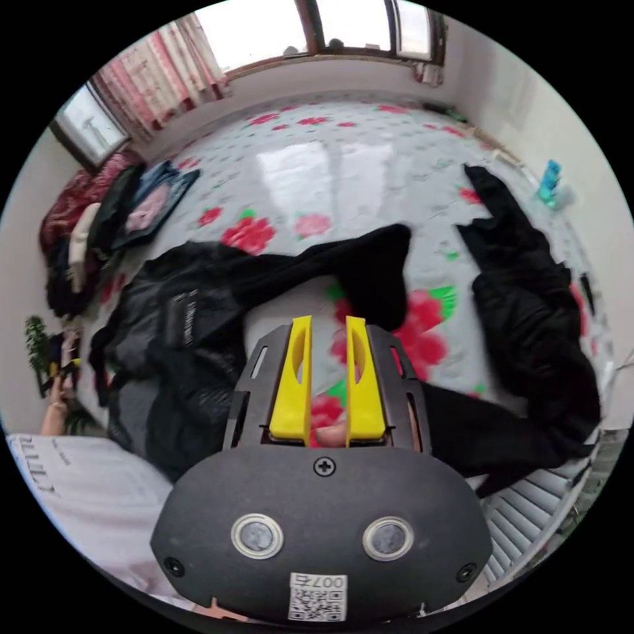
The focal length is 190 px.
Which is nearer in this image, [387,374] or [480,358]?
[387,374]

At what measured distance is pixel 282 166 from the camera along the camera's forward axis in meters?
0.40

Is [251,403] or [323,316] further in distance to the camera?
[323,316]

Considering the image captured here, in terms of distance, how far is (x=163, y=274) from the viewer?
343 mm

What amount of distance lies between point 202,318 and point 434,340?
37.0 centimetres

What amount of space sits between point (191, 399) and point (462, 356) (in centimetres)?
42.2

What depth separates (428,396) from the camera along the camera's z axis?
20.0cm

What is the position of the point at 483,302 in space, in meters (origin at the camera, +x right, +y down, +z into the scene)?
(0.245, -0.034, 0.212)

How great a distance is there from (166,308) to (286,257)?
27.4 centimetres

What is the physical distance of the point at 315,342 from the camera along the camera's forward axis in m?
0.27

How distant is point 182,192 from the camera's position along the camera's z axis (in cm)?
44.0

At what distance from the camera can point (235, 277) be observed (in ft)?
0.96

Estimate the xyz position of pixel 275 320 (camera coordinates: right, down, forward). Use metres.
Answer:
(-0.068, -0.006, 0.286)

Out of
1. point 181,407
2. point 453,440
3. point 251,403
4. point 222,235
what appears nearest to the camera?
point 251,403

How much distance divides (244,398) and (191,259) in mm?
381

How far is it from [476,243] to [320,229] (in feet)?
0.95

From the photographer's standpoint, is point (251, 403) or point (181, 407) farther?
point (181, 407)

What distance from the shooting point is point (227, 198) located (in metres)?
0.40

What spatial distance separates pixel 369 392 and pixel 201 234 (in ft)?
1.64

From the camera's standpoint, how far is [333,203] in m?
0.34

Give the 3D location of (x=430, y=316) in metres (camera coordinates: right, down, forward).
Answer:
(0.162, -0.012, 0.245)

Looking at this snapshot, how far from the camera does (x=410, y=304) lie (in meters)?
0.26

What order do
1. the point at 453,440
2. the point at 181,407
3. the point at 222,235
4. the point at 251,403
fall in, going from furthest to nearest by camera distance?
the point at 222,235
the point at 181,407
the point at 453,440
the point at 251,403
